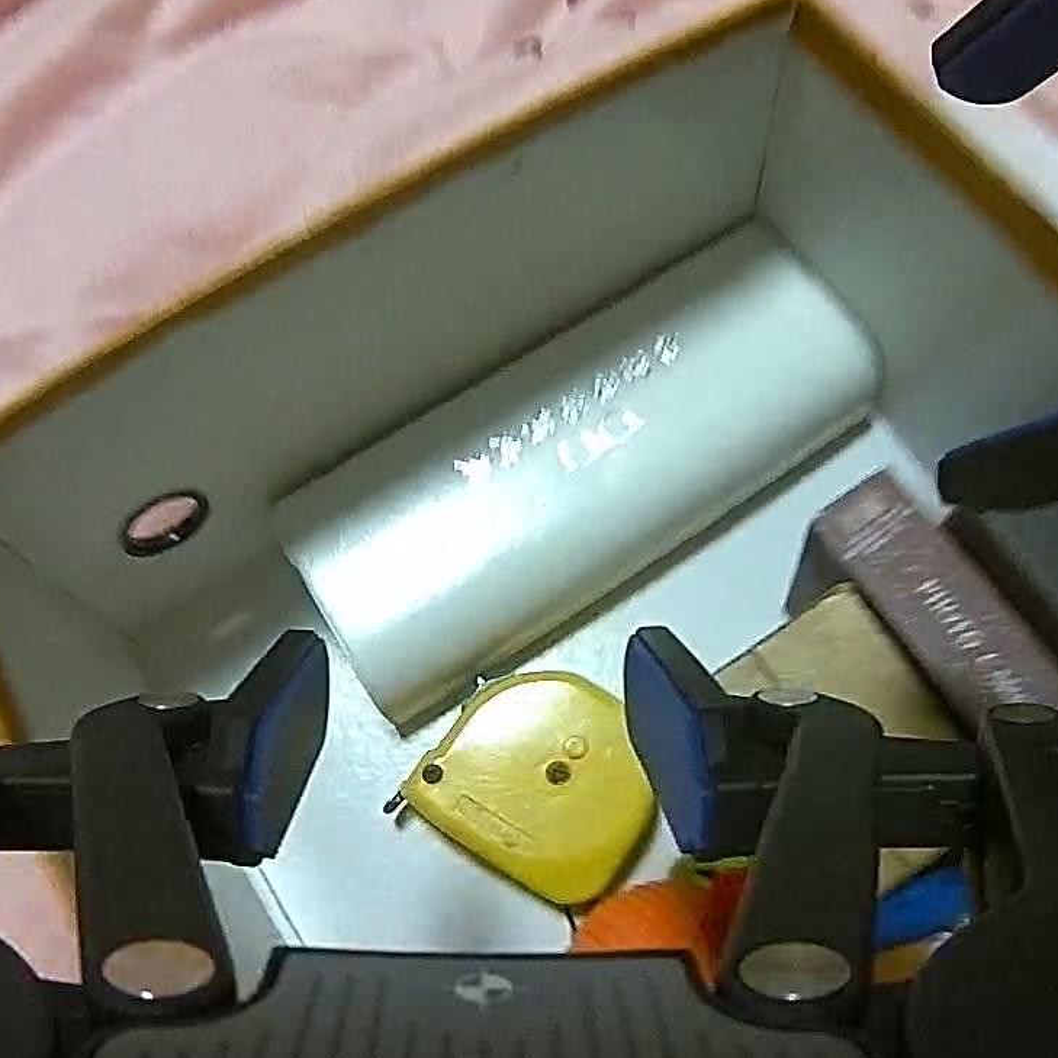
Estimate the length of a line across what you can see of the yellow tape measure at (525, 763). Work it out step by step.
Real size: about 5.2 cm
Edges: (459, 712), (641, 853)
Apparent size = sqrt((641 - 459)^2 + (853 - 712)^2) = 230 px
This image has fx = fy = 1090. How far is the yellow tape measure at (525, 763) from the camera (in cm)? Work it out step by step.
Depth = focal length * real size / apparent size = 1090 * 5.2 / 230 = 24.6 cm
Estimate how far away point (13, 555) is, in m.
0.21
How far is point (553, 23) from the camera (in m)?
0.36
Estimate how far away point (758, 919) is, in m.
0.07
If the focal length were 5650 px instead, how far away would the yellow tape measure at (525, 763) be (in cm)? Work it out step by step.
Depth = focal length * real size / apparent size = 5650 * 5.2 / 230 = 127.7 cm
